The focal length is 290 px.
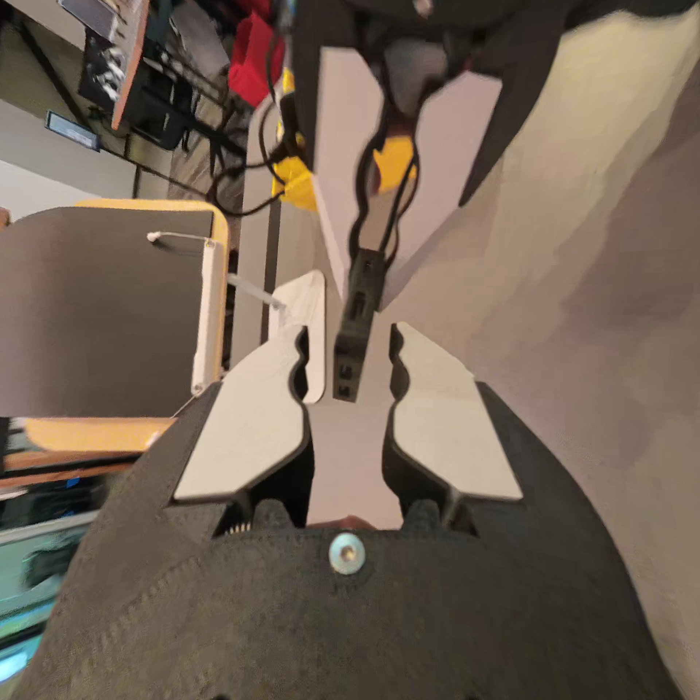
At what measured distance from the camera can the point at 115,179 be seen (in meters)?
4.658

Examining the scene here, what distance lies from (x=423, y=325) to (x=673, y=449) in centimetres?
22.5

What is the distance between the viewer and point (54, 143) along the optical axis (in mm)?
4670

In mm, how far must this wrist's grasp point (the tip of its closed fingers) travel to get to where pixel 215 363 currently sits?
298

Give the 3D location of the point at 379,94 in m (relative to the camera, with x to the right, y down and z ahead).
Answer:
(0.011, -0.096, 0.111)

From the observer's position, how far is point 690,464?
19.9cm

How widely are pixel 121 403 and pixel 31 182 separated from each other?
4963mm

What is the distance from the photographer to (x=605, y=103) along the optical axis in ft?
0.836

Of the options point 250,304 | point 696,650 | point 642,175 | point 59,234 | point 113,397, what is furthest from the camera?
point 250,304

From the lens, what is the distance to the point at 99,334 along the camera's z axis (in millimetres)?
384

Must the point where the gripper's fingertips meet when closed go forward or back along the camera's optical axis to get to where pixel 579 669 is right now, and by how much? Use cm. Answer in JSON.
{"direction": "back", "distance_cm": 10.5}

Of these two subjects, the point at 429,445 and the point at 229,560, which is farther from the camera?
the point at 429,445

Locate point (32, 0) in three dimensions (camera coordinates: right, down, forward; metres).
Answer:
(-4.990, -5.494, 4.617)

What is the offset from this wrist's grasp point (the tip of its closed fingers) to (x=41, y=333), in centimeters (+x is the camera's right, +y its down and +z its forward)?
(-41.2, -1.1, 24.9)

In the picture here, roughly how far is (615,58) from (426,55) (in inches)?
10.94

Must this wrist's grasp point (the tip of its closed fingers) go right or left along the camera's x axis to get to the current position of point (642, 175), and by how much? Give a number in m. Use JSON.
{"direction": "right", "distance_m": 0.231}

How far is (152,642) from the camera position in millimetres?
40

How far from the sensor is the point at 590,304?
0.806ft

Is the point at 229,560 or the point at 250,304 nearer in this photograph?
the point at 229,560

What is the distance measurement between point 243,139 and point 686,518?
335.3 centimetres

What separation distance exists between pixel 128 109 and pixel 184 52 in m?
1.840

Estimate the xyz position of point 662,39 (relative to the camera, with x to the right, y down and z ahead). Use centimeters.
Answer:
(24.9, -24.8, 23.4)

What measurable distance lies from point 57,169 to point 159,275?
6.152 meters

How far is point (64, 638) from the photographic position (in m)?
0.043

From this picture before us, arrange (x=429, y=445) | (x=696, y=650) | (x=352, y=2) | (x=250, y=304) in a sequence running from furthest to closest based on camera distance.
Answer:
(x=250, y=304) > (x=696, y=650) > (x=352, y=2) > (x=429, y=445)

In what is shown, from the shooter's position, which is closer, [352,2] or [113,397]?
[352,2]

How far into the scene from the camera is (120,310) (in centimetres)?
38.9
